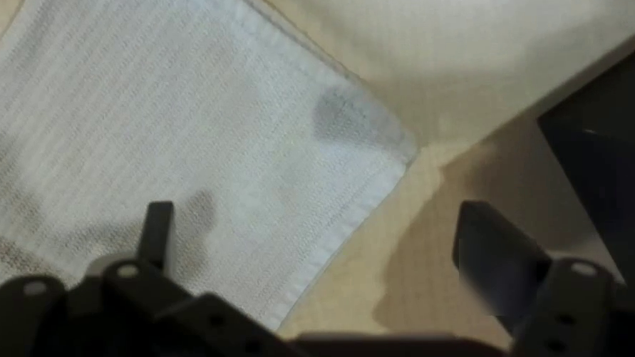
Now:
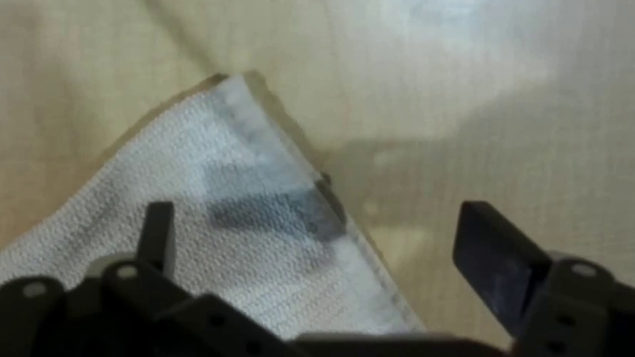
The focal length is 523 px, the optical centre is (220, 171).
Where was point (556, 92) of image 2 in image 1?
out of view
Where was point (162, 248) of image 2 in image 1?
on the gripper
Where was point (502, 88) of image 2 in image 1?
out of view
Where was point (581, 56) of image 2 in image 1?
out of view
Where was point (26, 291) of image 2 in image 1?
on the gripper
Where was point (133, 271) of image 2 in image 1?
on the gripper
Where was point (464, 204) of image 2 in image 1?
on the gripper
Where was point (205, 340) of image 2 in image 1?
on the gripper
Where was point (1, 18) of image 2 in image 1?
out of view
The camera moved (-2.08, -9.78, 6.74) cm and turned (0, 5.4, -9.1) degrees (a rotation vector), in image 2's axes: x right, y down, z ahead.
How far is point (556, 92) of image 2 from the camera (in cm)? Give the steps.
Same point in image 1: out of view, so can't triangulate
Estimated depth ~ 20.9 cm
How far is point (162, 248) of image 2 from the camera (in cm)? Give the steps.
Same point in image 1: it moves with the camera, so can't triangulate
Estimated depth ~ 12.8 cm
